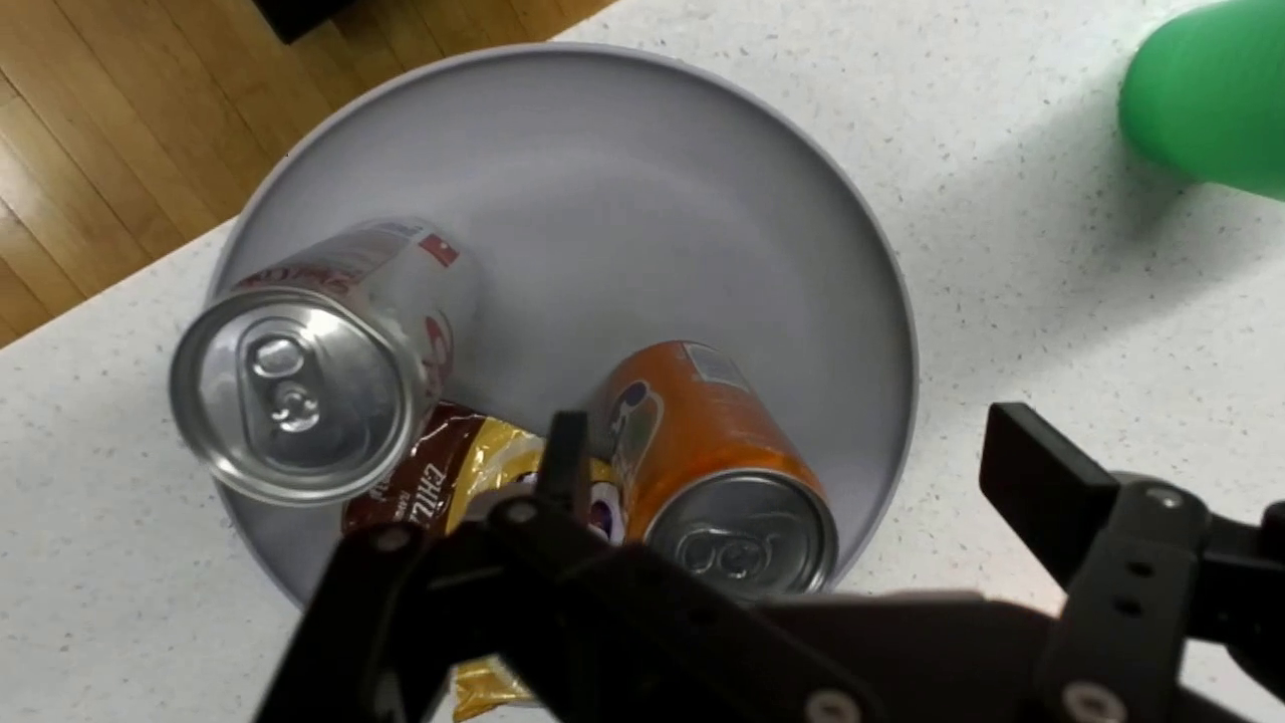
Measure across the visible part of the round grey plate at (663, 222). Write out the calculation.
Real span ≈ 23.0 cm
Edges: (323, 123), (916, 384)
Span in the image = √((916 − 323)² + (384 − 123)²) = 648 px
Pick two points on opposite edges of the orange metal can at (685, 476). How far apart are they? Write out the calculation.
Real span ≈ 5.0 cm
Edges: (623, 489), (798, 454)
Span in the image = √((798 − 623)² + (489 − 454)²) = 178 px
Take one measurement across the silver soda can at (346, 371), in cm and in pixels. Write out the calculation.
Real span ≈ 5.2 cm
Edges: (261, 270), (410, 447)
Span in the image = √((410 − 261)² + (447 − 270)²) = 231 px
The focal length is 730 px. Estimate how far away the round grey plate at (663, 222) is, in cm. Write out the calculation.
Depth = focal length × real span ÷ span in the image = 730 × 23.0 ÷ 648 = 25.9 cm
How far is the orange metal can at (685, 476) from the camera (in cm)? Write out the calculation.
Depth = focal length × real span ÷ span in the image = 730 × 5.0 ÷ 178 = 20.5 cm
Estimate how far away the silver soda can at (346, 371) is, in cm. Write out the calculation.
Depth = focal length × real span ÷ span in the image = 730 × 5.2 ÷ 231 = 16.4 cm
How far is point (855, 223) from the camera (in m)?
0.264
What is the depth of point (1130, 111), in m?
0.267
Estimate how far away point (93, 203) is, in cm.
104.7
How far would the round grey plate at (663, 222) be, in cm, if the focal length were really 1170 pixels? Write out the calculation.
Depth = focal length × real span ÷ span in the image = 1170 × 23.0 ÷ 648 = 41.5 cm
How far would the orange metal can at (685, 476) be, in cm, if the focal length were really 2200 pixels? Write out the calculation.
Depth = focal length × real span ÷ span in the image = 2200 × 5.0 ÷ 178 = 61.8 cm
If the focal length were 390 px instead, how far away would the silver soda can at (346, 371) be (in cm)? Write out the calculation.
Depth = focal length × real span ÷ span in the image = 390 × 5.2 ÷ 231 = 8.8 cm
